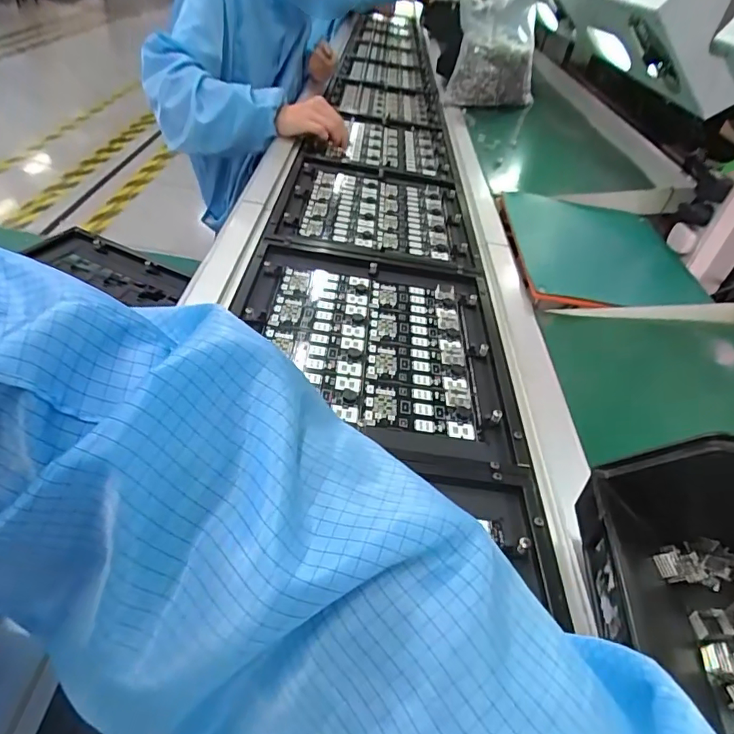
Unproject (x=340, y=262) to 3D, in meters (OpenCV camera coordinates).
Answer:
(-0.032, -0.126, 0.604)

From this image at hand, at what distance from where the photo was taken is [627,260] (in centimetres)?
84.3

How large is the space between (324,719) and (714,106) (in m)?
0.80

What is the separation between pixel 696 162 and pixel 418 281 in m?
0.59

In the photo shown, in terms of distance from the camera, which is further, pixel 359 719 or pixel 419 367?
pixel 419 367

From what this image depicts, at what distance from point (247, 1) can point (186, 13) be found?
0.408 ft

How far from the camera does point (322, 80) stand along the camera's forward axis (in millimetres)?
1248

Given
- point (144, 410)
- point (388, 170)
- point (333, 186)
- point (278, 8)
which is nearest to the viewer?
point (144, 410)

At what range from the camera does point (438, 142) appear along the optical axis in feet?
3.54

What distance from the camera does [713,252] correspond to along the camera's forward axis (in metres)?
0.82

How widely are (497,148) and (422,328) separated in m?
0.77

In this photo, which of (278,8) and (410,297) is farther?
(278,8)

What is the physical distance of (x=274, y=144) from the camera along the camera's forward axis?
87.1 cm

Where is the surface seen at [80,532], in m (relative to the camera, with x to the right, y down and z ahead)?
(-0.083, 0.048, 0.145)

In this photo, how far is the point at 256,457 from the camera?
0.16 metres

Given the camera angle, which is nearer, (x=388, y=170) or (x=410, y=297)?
(x=410, y=297)

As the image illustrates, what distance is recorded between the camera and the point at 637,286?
0.85 meters

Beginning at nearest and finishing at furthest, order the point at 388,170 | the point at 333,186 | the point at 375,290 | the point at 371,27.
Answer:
the point at 375,290
the point at 333,186
the point at 388,170
the point at 371,27

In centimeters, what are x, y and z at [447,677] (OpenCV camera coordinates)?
(2.3, 8.7, 14.1)

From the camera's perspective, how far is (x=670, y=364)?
0.53m

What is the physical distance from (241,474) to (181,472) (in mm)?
19

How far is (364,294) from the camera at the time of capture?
0.57 metres

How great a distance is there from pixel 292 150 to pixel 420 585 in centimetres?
84.7
